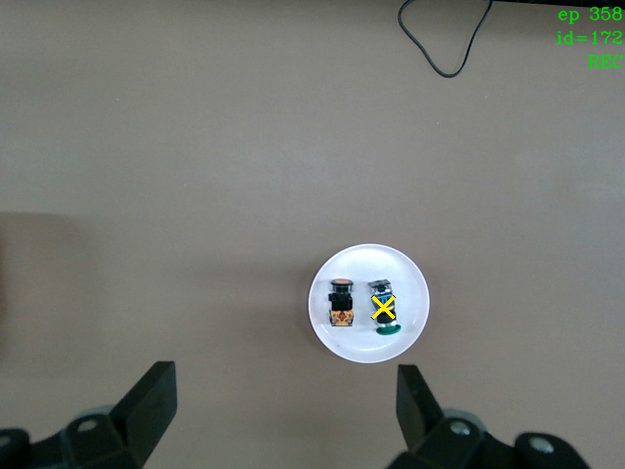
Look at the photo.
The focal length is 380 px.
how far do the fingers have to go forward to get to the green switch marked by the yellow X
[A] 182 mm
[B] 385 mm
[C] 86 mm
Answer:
[B] 385 mm
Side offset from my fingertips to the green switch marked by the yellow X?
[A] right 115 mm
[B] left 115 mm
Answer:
[A] right 115 mm
